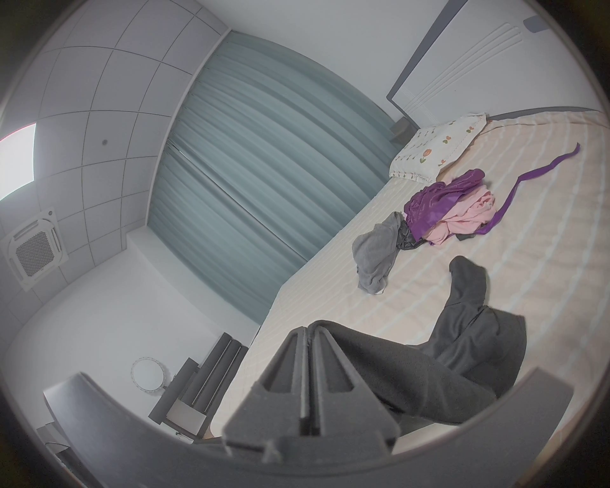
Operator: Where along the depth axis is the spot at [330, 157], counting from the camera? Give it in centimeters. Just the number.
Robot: 144
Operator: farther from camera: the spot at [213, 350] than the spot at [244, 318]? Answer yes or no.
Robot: No.
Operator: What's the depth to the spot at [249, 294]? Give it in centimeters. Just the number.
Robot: 239
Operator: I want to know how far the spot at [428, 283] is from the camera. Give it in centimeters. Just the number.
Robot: 34
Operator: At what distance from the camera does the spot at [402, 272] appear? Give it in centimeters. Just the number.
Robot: 45
